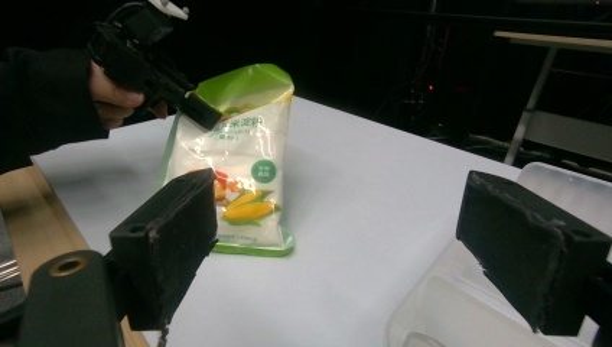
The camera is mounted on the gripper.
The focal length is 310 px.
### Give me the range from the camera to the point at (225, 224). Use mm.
287

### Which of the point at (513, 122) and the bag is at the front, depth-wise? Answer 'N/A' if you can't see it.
bag

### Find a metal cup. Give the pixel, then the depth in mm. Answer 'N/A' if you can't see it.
N/A

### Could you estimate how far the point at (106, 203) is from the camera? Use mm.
365

